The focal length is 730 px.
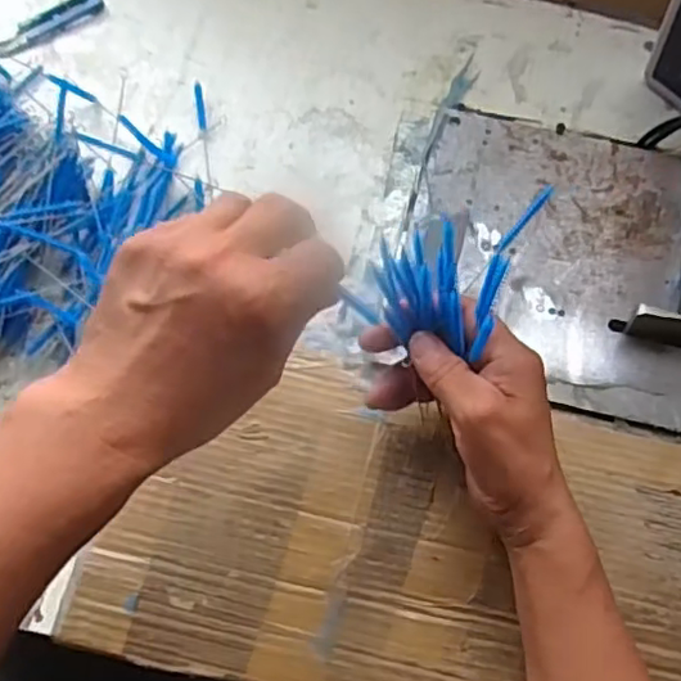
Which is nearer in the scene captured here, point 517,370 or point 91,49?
point 517,370

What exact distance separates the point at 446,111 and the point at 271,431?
29.4 centimetres

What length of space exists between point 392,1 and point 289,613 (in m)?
0.512

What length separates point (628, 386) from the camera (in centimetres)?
47.4

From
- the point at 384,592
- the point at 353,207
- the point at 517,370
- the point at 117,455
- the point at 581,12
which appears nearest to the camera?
the point at 117,455

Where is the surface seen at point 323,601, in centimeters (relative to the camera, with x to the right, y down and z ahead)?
(-0.9, 16.0, 43.4)

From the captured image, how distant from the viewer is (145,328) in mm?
315

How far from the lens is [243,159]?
1.971 ft

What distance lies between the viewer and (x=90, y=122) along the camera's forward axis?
623 mm

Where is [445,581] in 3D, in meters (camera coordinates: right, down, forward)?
(0.066, 0.150, 0.433)

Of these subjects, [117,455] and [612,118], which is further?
[612,118]

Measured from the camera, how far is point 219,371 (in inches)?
12.41

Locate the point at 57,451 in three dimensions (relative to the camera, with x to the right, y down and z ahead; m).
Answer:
(-0.109, 0.046, 0.301)

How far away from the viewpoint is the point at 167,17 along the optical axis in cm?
67.3

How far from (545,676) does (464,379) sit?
0.167m

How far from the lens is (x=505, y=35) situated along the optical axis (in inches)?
25.19

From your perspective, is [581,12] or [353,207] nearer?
[353,207]

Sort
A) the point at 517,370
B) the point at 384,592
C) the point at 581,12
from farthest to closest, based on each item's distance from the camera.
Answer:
the point at 581,12, the point at 384,592, the point at 517,370

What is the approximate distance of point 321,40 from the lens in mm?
655

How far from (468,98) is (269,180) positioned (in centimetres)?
17.5

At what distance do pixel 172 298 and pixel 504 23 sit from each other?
468 millimetres

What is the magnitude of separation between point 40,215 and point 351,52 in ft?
0.933

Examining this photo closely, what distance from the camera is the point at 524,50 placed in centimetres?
63.1
